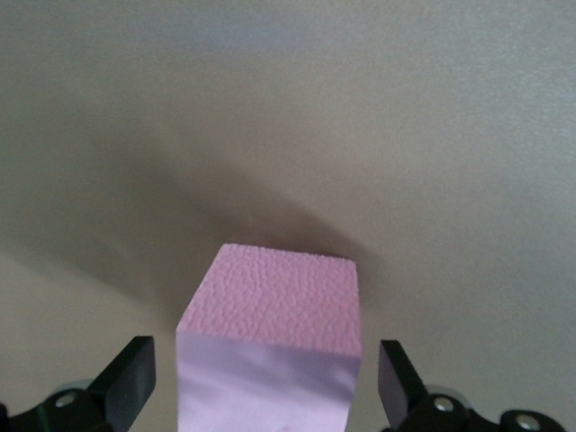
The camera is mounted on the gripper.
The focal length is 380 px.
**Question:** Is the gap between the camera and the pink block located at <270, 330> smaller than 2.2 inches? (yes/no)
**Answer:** no

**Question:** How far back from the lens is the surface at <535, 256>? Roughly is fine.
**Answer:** 6 inches

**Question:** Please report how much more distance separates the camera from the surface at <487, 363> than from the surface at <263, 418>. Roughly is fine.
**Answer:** 2 inches

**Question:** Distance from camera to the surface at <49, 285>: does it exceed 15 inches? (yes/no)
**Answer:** no

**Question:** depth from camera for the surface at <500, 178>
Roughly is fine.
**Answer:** 6 inches

